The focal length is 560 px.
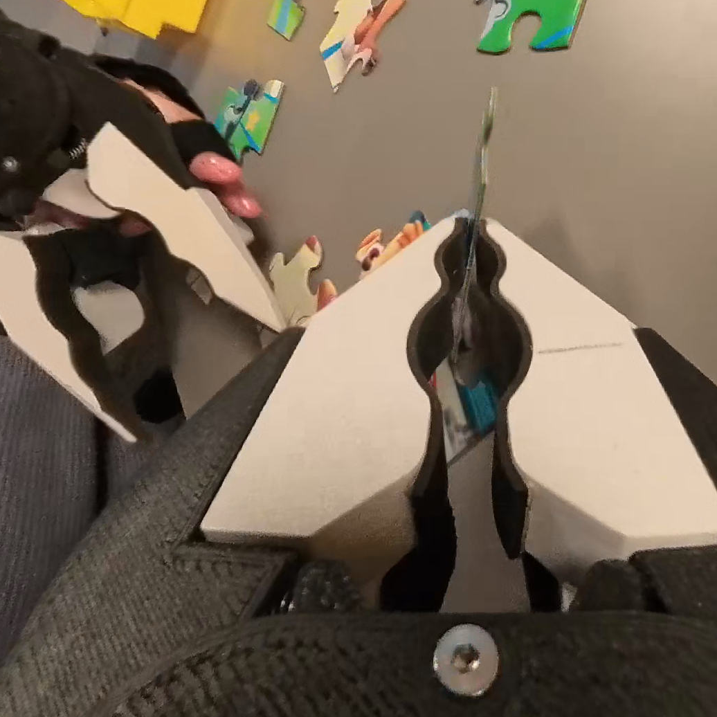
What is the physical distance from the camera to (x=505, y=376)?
165 millimetres

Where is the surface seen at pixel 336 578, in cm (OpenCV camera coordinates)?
(-0.1, 2.3, 6.6)

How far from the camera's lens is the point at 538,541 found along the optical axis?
7.4cm

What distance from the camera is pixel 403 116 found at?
226 millimetres

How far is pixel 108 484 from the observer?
14.24 inches

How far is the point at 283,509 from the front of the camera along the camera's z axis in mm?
74

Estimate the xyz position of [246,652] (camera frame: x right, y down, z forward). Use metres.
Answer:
(-0.009, 0.026, 0.059)

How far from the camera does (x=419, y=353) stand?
0.097 m

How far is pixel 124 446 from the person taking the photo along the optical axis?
0.374m

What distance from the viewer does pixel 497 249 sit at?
11.3cm

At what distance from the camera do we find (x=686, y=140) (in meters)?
0.125
